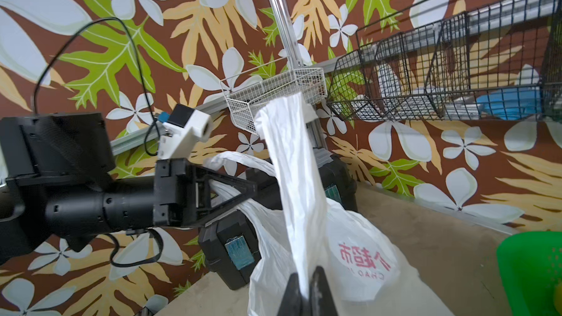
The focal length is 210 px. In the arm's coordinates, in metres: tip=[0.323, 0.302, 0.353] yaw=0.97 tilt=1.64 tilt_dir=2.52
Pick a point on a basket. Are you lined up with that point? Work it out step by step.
Basket: at (540, 258)
Where the gripper would land, going straight down: (300, 283)
Error right in the picture ≈ 0.288 m
Error up in the picture ≈ 0.173 m
Picture right, in the arm's axes = (cos(yaw), sin(yaw)) = (cos(0.97), sin(0.97)) = (0.565, 0.825)
Picture up, in the arm's axes = (-sin(yaw), cos(yaw)) = (-0.825, 0.565)
Move = error right × picture right + error up × picture up = 0.288 × (0.565, 0.825) + 0.173 × (-0.825, 0.565) = (0.020, 0.335) m
Goal = tip + move = (0.323, 0.302) + (0.020, 0.335) = (0.343, 0.637) m
Distance to move = √(0.020² + 0.335²) = 0.336 m
Lined up (within 0.02 m)? 0.336 ≥ 0.02, so no
